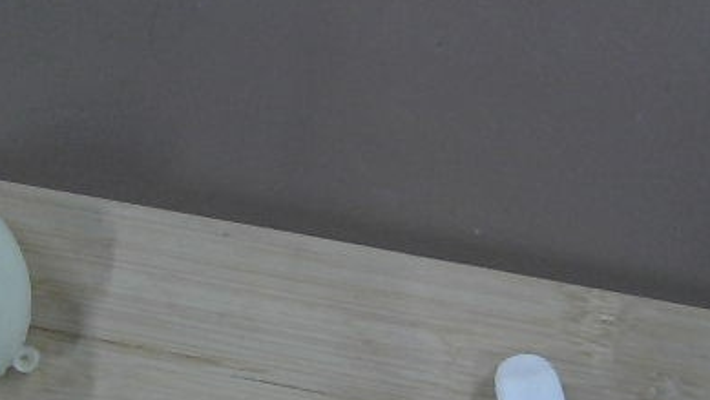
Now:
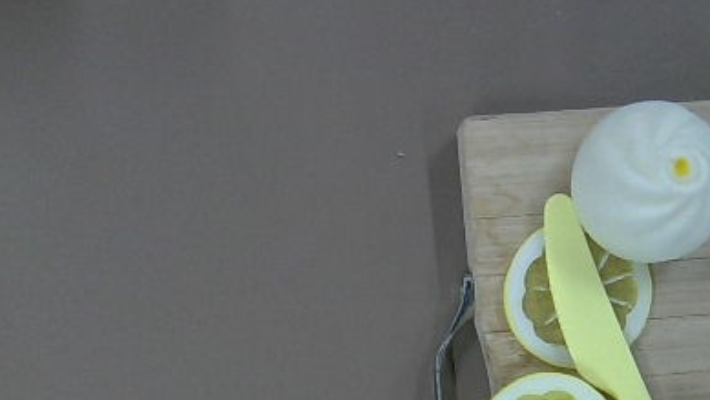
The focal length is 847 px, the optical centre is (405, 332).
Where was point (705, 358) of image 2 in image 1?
out of view
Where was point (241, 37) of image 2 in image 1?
out of view
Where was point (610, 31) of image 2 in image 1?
[18, 66]
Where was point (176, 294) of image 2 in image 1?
out of view
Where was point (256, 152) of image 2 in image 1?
out of view
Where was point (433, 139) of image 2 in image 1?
out of view
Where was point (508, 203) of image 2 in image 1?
out of view
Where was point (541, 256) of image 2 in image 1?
out of view
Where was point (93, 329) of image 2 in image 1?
out of view
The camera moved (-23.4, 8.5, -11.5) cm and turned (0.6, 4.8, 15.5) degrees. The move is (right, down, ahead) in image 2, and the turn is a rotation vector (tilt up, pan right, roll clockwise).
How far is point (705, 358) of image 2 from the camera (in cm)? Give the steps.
Match in image 1: out of view, so can't triangulate
Depth by eye ≈ 33.6 cm
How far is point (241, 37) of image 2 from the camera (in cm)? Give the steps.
Match in image 1: out of view, so can't triangulate
Depth by eye ≈ 33.9 cm
